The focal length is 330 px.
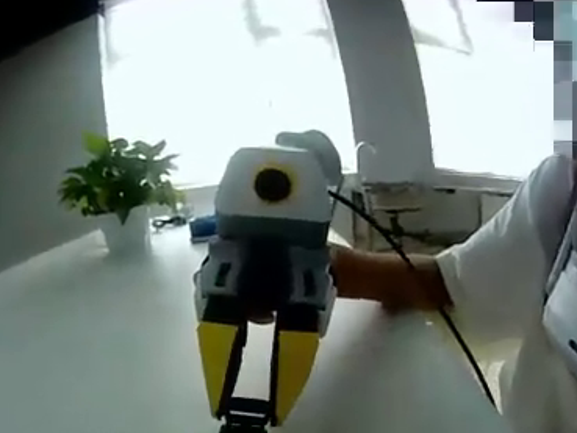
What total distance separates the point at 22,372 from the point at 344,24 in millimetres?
2653

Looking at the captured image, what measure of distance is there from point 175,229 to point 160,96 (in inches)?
59.81

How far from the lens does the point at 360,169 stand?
233.3 cm

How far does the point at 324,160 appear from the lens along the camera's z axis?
0.229 metres

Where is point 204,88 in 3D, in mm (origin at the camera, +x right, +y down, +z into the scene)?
(-568, -972, 2277)

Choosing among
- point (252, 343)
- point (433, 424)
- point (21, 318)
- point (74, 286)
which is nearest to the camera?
point (433, 424)

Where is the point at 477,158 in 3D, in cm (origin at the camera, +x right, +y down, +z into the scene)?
(152.6, -54.4, 234.4)

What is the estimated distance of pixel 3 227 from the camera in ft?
7.032

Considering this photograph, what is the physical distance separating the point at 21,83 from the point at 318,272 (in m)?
3.188

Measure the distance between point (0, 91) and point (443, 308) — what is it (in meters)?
3.435

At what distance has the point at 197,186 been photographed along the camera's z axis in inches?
90.06

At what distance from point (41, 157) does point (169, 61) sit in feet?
4.204

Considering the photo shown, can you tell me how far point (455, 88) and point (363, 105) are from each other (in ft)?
2.727

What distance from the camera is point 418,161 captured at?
2312 mm

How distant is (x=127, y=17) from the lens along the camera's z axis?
2.144 meters

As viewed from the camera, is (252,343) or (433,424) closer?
(433,424)

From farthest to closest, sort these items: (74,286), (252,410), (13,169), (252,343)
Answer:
(13,169) → (74,286) → (252,343) → (252,410)

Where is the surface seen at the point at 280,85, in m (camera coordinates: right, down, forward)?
(-0.021, -0.971, 2.312)

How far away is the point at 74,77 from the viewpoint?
2.111m

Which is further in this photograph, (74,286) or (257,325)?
(74,286)

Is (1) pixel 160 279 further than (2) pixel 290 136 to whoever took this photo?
Yes

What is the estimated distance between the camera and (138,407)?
222 mm

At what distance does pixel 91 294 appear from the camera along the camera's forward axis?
53.0cm
